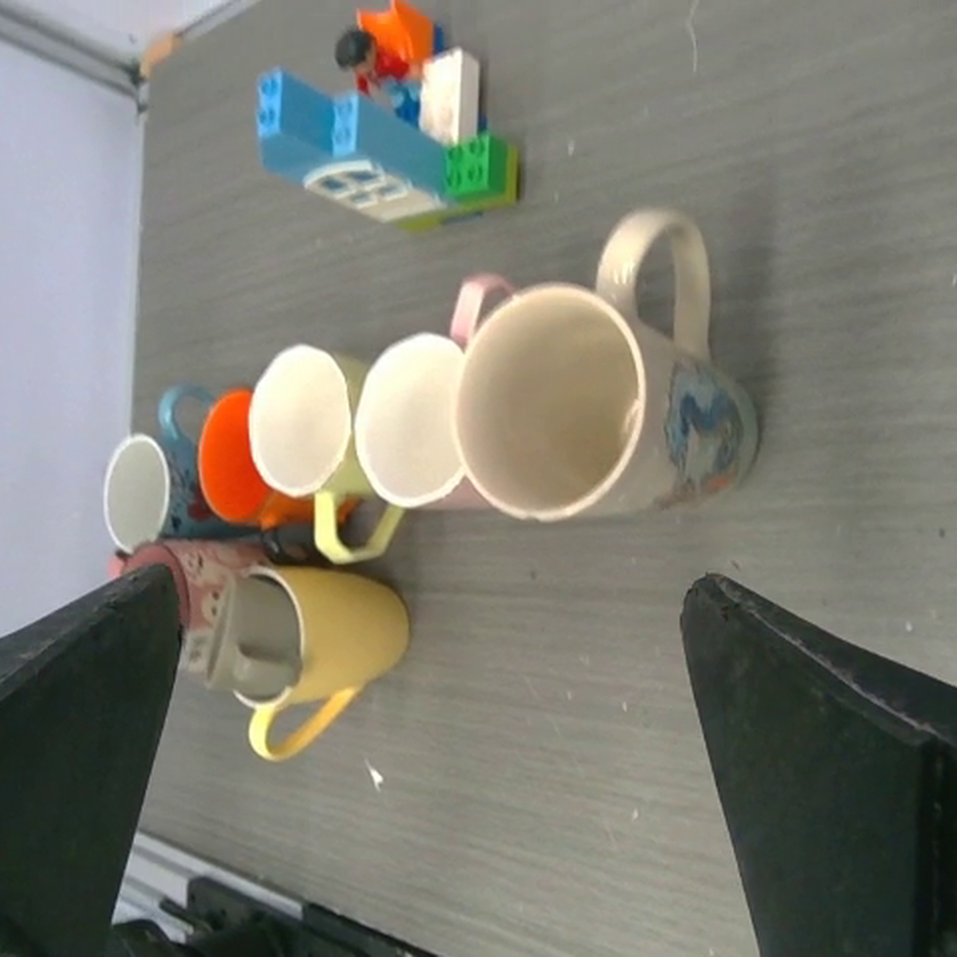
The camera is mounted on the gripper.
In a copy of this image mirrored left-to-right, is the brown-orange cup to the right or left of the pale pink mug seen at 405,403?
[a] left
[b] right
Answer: b
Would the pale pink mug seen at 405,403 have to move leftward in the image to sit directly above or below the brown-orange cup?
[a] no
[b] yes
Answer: b
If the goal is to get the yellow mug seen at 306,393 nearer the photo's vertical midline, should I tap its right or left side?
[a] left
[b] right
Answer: a
